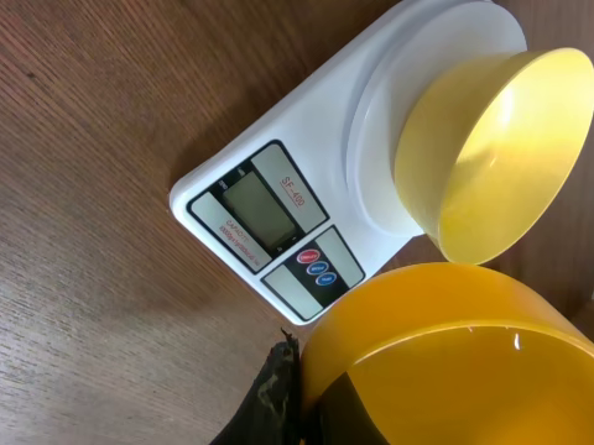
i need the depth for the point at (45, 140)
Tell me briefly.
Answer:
The range from the camera to the point at (45, 140) is 0.163 m.
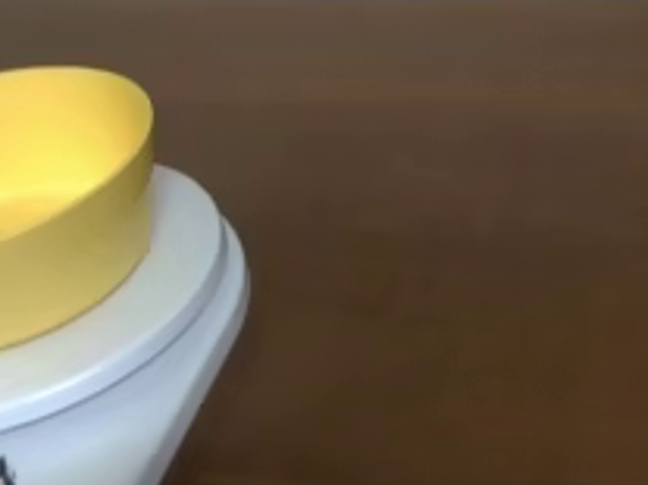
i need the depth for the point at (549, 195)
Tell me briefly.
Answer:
The range from the camera to the point at (549, 195) is 0.428 m.
